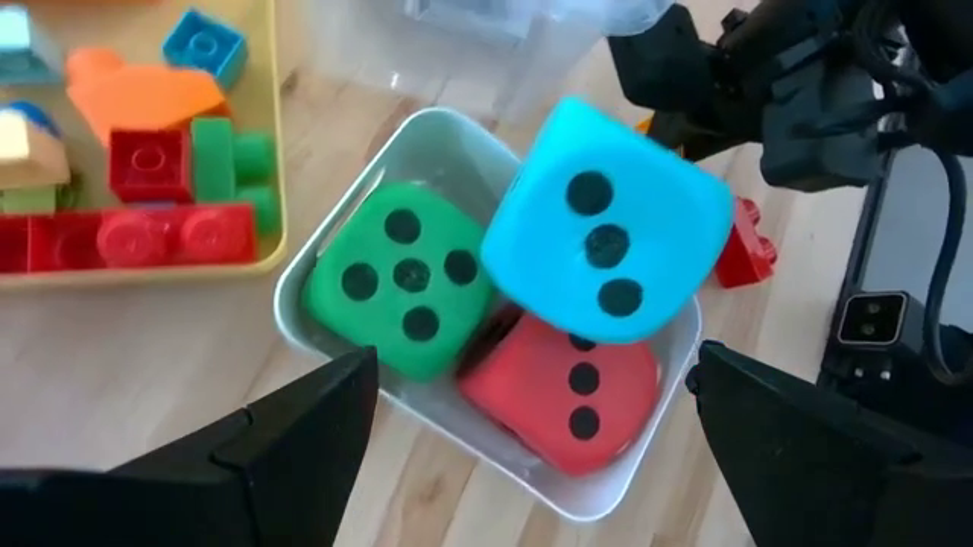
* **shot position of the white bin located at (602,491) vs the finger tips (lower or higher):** lower
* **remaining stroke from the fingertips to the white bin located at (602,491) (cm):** 10
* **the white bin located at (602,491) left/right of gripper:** right
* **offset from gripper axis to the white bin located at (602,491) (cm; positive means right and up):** (5, -13)
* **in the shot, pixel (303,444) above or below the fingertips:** below
